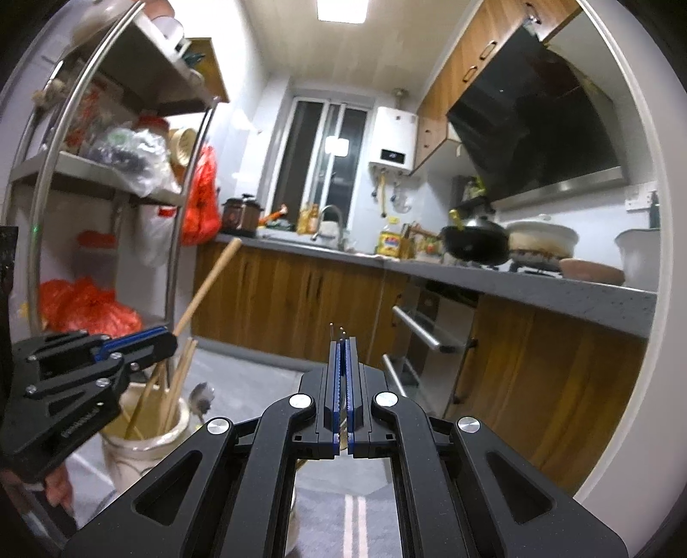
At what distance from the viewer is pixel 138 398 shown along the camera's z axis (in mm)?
158

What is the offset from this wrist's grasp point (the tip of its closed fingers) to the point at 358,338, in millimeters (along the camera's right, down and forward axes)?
(87, 292, 1456)

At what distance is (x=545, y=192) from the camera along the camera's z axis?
838 mm

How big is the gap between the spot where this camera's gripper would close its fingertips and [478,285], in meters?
0.43

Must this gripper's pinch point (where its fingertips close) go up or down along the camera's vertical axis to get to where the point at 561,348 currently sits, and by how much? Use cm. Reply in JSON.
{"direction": "down", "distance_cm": 4.8}

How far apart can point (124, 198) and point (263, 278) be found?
3.072 ft

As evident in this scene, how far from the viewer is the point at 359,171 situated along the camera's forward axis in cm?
207.7

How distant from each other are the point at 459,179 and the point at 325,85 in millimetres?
1505

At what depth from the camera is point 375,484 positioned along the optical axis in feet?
2.48

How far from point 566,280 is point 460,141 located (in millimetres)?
1320

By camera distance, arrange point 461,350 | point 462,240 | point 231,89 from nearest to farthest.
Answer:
point 461,350 → point 462,240 → point 231,89

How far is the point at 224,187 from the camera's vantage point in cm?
171.7

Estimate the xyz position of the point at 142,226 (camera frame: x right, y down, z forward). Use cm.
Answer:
(-76.8, -21.7, 77.6)

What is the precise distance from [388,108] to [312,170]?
851 mm

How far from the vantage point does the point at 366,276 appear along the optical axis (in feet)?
5.09

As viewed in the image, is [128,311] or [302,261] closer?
[128,311]

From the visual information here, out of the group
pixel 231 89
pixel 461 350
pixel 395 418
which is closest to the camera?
pixel 395 418

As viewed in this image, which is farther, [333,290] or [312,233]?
[312,233]

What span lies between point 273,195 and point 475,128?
5.545ft

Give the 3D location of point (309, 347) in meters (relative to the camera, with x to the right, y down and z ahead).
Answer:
(-0.211, 0.390, 1.586)

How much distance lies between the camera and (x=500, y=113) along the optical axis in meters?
0.82

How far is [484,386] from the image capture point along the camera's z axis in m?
0.41

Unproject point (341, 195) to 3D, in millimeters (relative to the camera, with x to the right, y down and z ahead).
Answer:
(-19, -756, 2172)

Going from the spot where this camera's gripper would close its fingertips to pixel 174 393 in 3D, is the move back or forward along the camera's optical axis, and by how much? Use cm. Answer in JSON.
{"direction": "forward", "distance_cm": 3.5}

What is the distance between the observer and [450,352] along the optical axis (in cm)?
56.8

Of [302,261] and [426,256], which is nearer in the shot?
[302,261]

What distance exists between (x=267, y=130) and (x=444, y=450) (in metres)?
2.30
